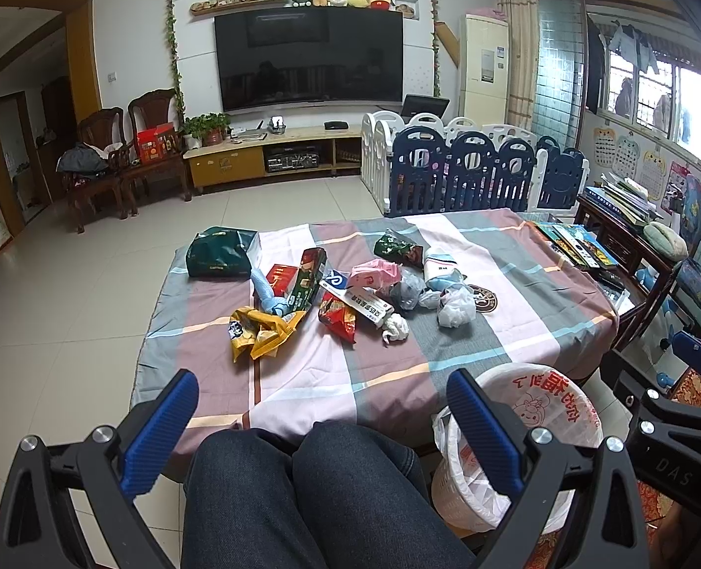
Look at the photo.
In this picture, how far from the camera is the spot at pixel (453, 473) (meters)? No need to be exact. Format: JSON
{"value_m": 0.31}
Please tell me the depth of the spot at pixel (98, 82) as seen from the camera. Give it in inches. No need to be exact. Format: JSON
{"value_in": 65}
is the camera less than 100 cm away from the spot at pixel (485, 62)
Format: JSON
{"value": false}
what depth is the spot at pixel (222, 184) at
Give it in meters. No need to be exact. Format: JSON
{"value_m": 2.35}
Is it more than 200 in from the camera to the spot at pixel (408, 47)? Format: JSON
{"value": false}
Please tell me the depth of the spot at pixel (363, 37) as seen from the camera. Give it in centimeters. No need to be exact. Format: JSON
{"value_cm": 208}
